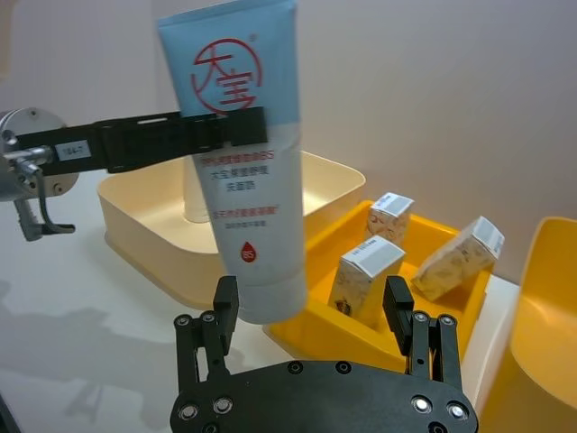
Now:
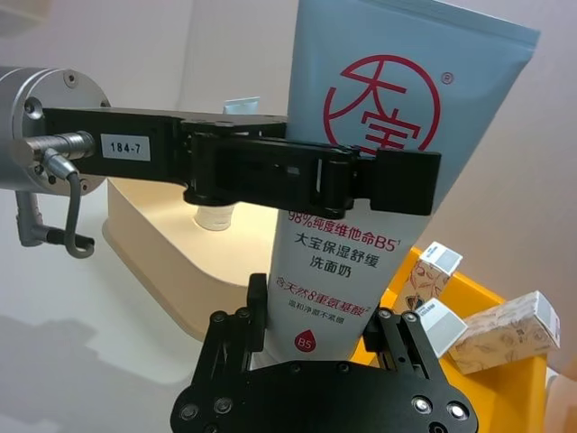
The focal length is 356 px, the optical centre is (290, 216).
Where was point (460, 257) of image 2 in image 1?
[410, 201]
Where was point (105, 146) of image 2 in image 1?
[59, 153]
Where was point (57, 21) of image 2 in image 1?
[35, 69]
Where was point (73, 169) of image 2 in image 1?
[37, 168]
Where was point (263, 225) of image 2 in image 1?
hidden
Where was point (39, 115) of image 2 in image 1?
[14, 141]
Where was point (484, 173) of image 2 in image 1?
[427, 124]
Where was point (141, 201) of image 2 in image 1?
[131, 208]
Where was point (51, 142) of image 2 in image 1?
[21, 153]
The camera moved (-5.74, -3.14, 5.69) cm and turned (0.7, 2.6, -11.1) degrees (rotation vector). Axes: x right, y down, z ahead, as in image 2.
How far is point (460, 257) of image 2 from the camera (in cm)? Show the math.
Same point in image 1: (410, 201)
Lens distortion: small
Without the rotation = (410, 201) rotated by (-0.7, -2.6, 11.1) degrees = (393, 227)
Parallax in x = 393 - 460 = -67 px
Pixels from centre = 393 - 290 = 103 px
Depth = (focal length × move right - pixels from centre × move ahead) / parallax = (356 × (-5.74) - 103 × 5.69) / (-67) = (-2043.44 - 586.07) / (-67) = -2629.51 / (-67) = 39.2 cm
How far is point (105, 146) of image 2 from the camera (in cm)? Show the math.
Same point in image 1: (59, 153)
Lens distortion: small
Without the rotation = (59, 153) rotated by (-0.7, -2.6, 11.1) degrees = (53, 110)
Parallax in x = 53 - 105 = -52 px
Pixels from centre = 53 - 290 = -237 px
Depth = (focal length × move right - pixels from centre × move ahead) / parallax = (356 × (-5.74) - (-237) × 5.69) / (-52) = (-2043.44 - (-1348.53)) / (-52) = -694.91 / (-52) = 13.4 cm
